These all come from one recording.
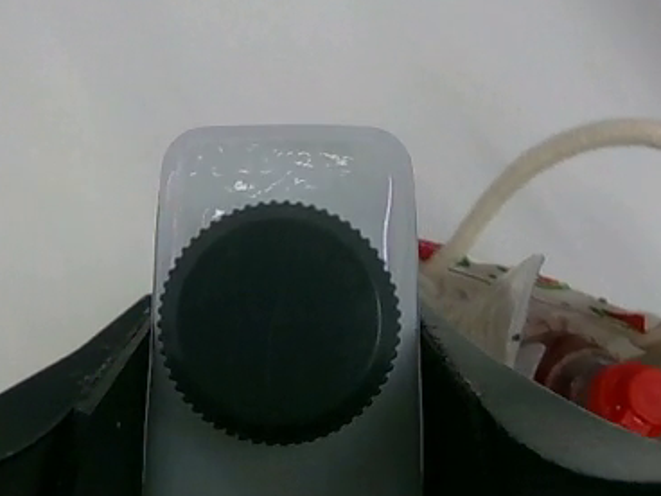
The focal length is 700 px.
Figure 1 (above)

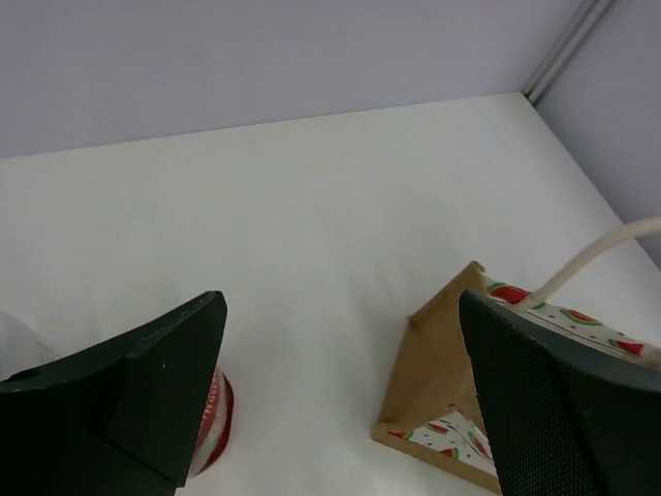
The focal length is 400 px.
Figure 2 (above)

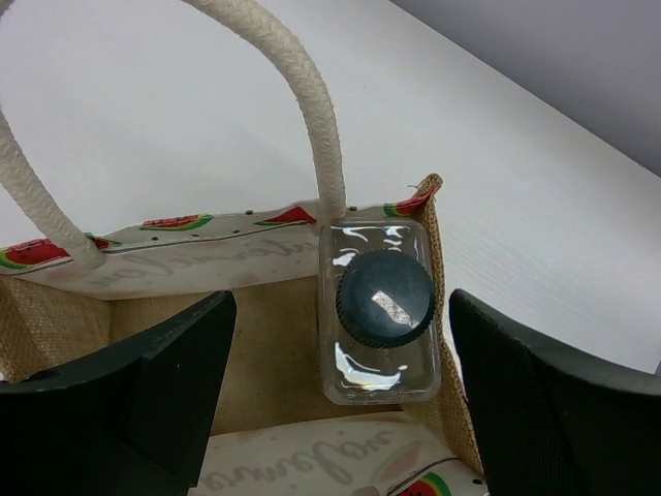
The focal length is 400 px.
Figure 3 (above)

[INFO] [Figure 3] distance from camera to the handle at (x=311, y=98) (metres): 0.124
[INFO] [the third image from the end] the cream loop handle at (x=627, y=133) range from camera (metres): 0.256
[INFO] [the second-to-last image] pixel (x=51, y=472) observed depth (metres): 0.066
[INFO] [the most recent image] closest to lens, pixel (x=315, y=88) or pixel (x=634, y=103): pixel (x=315, y=88)
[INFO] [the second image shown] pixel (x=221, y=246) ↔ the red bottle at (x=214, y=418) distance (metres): 0.220
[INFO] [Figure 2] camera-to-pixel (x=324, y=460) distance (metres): 0.375
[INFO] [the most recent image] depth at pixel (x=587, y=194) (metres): 0.365
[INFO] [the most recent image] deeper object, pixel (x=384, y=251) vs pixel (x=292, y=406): pixel (x=292, y=406)
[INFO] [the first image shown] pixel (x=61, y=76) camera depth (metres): 0.505
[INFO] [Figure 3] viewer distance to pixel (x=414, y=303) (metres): 0.139
